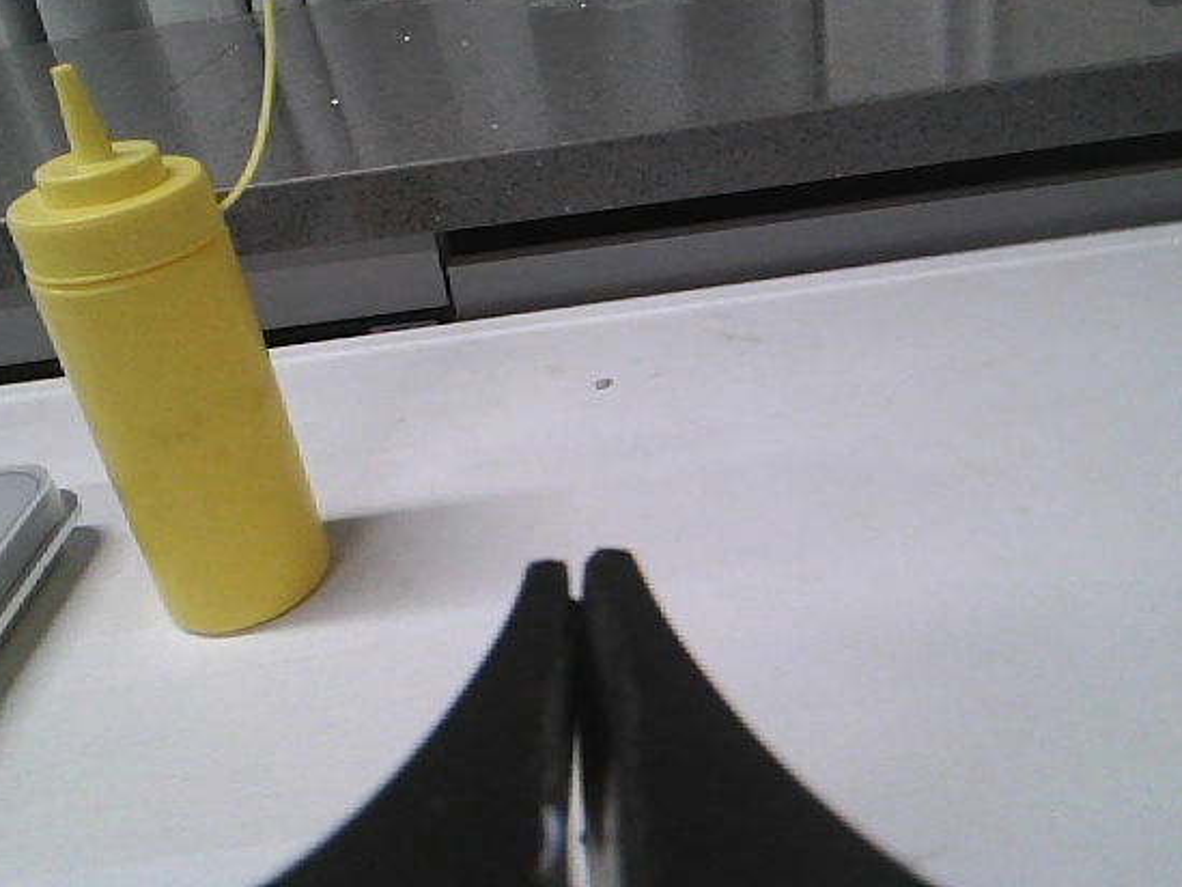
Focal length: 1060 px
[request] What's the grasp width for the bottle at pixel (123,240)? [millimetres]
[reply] 59mm
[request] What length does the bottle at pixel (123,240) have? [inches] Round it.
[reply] 8in
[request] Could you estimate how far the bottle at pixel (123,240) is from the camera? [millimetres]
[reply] 309mm
